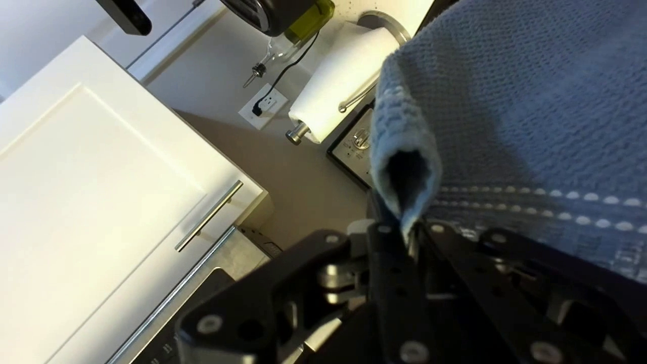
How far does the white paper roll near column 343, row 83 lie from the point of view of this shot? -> 806 mm
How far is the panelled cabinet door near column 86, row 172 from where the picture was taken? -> 650 mm
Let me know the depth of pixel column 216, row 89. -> 1022 mm
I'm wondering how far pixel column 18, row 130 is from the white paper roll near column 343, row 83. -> 611 mm
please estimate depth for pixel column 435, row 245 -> 118 mm
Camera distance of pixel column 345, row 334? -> 85 mm
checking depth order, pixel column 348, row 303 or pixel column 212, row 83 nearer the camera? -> Pixel column 348, row 303
